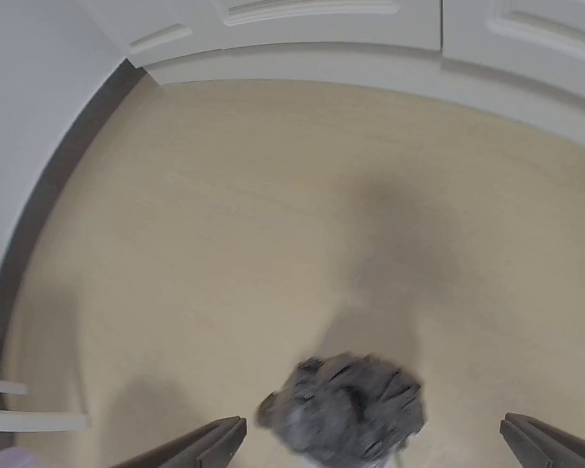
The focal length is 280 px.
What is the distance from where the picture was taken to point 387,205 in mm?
315

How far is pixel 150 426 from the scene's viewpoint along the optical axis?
32.3 cm

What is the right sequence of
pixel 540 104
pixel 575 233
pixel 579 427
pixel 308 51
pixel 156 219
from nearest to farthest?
pixel 579 427 → pixel 575 233 → pixel 540 104 → pixel 308 51 → pixel 156 219

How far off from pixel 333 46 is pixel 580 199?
0.390 m

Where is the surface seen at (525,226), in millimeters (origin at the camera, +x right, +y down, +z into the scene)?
(251, -19, 235)

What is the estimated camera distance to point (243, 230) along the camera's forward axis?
1.271 feet

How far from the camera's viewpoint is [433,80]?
0.322 m

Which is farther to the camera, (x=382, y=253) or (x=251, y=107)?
(x=251, y=107)

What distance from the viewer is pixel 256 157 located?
44.3 centimetres

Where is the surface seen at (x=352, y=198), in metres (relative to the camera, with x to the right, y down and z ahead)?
(0.072, -0.044, 0.338)

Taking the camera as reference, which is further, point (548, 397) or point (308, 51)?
point (308, 51)

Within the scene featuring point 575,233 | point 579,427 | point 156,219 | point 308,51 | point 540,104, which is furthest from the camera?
point 156,219

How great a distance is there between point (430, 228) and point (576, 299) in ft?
0.594

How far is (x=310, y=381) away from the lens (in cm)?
16.0

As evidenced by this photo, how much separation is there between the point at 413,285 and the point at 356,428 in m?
0.184

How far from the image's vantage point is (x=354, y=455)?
0.373 ft

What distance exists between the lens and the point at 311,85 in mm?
473

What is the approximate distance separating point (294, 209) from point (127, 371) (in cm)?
35.0

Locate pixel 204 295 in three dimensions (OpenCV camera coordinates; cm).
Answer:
(-11.9, 7.8, 36.8)

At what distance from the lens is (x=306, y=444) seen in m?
0.140

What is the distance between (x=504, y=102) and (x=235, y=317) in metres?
0.435

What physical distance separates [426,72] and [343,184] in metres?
0.190

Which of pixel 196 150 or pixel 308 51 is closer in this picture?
pixel 308 51
